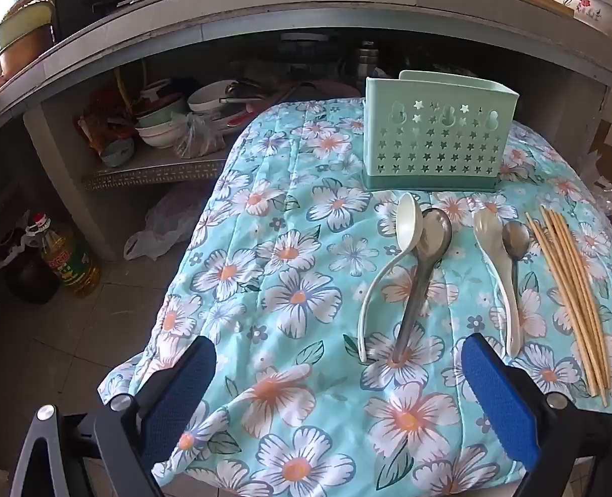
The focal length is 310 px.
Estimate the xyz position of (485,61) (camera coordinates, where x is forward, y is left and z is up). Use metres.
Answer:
(0.770, -0.586, 0.643)

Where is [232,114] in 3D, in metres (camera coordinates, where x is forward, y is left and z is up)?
(0.725, 0.195, 0.343)

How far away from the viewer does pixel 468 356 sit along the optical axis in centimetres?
10.1

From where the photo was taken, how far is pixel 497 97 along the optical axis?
0.894 feet

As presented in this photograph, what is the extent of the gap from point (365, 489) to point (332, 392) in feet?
0.257

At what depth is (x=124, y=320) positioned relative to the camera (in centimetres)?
85.7

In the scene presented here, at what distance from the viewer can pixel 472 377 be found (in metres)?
0.096

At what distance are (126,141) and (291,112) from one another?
569 mm

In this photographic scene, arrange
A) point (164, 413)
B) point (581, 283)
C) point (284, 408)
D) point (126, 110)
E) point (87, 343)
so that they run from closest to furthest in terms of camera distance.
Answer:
point (164, 413)
point (284, 408)
point (581, 283)
point (87, 343)
point (126, 110)

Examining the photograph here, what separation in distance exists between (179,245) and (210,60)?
0.676 m

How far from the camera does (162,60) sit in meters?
0.939

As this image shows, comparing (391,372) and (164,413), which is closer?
(164,413)

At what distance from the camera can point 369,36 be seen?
0.774 metres

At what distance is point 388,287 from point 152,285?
0.897 m

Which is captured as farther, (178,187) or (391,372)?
(178,187)

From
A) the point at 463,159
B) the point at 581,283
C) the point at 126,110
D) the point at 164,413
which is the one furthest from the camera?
the point at 126,110

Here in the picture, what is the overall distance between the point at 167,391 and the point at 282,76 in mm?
904

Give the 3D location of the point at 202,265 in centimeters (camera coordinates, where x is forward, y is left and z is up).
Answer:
(31.4, 11.0, -1.7)

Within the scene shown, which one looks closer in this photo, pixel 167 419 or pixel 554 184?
pixel 167 419

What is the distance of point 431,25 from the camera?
1.286 ft

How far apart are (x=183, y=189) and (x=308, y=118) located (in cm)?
79.4

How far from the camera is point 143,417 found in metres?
0.066

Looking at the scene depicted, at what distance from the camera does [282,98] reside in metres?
0.676
